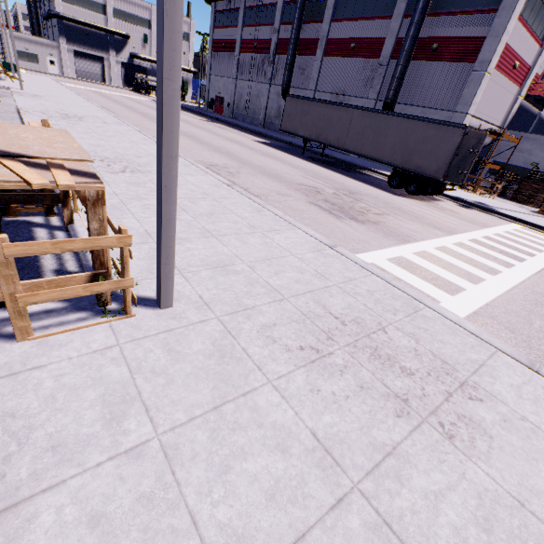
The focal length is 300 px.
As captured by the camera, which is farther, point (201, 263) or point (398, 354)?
point (201, 263)

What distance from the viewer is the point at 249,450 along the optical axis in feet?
8.57

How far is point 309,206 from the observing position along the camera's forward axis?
36.8 feet

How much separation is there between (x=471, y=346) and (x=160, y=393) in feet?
15.2

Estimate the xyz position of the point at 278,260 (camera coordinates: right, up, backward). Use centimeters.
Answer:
(14, 23, -608)

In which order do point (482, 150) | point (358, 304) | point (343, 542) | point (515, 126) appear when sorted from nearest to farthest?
point (343, 542)
point (358, 304)
point (482, 150)
point (515, 126)

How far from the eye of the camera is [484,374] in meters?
4.16

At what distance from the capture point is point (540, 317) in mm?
6756

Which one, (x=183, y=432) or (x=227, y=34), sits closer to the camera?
(x=183, y=432)

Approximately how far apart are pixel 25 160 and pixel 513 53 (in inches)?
1216

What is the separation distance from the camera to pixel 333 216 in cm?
1062

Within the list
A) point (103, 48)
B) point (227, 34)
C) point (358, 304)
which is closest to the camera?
point (358, 304)

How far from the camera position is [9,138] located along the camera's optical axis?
3.77 m

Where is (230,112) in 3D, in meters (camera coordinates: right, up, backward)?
(-6.08, 23.40, -44.45)

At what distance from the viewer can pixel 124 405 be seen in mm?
2758

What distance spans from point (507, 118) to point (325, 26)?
61.9 feet

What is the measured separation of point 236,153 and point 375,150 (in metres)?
8.93

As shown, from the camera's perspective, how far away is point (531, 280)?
878 cm

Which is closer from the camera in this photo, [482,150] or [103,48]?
[482,150]

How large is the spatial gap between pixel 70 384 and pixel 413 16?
2982 centimetres

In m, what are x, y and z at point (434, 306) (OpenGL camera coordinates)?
(3.06, -0.66, -5.57)

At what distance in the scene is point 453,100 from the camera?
22.3 meters

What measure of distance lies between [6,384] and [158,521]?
6.26ft
